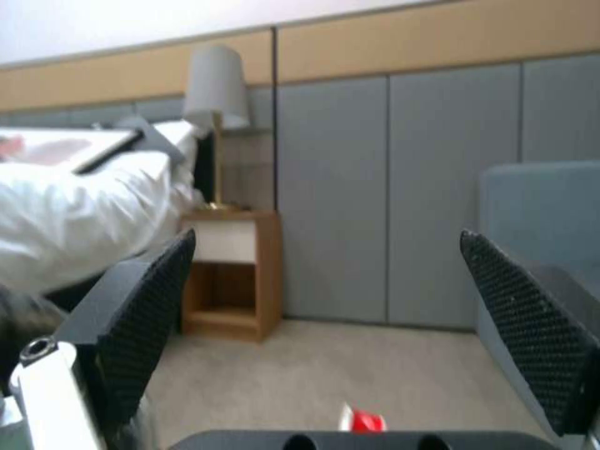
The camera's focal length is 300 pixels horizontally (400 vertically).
Input: The point at (x=493, y=229) — depth? Reply in plain English.
Output: Its depth is about 1.19 m.
Input: which one is more distant the point at (x=113, y=69) or the point at (x=329, y=361)
Reply in plain English.
Output: The point at (x=113, y=69) is the farther one.
Input: If you measured straight from the point at (x=500, y=59) to the point at (x=209, y=289) with a ruler, what would you get? Reply in plain English.
Output: It's about 1.59 m.
Input: How much distance lies between the point at (x=113, y=69) and the point at (x=329, y=361), point to point? Reply in plain English.
Output: Around 1.73 m, point to point.
Input: In terms of distance to the camera, which is greater: the point at (x=438, y=265) or the point at (x=73, y=50)? Reply in plain English.
Output: The point at (x=73, y=50).
Input: How far into the scene is the point at (x=209, y=289), counting from the camera? Reply in plain English.
Output: Looks like 1.57 m.
